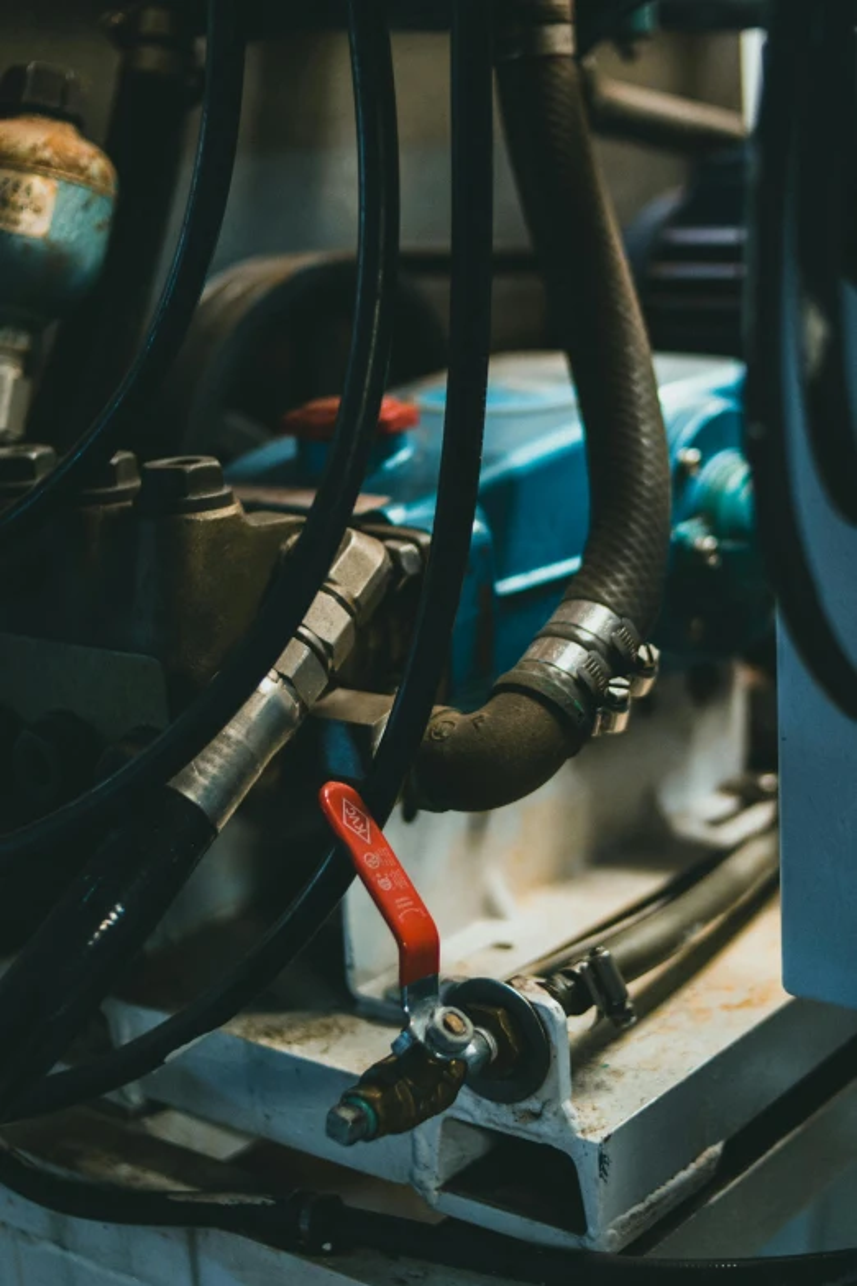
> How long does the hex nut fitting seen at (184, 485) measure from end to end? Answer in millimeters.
At its longest, the hex nut fitting seen at (184, 485) measures roughly 44 mm.
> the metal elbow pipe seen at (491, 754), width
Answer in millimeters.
A gripper closing on the metal elbow pipe seen at (491, 754) needs an opening of about 47 mm.
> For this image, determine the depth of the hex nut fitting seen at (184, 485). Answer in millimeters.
The hex nut fitting seen at (184, 485) has a depth from the camera of 1129 mm.
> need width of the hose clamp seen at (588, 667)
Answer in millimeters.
The width across the hose clamp seen at (588, 667) works out to 65 mm.
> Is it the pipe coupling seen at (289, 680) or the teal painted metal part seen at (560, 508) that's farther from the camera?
Comparing the teal painted metal part seen at (560, 508) and the pipe coupling seen at (289, 680), the more distant object is the teal painted metal part.
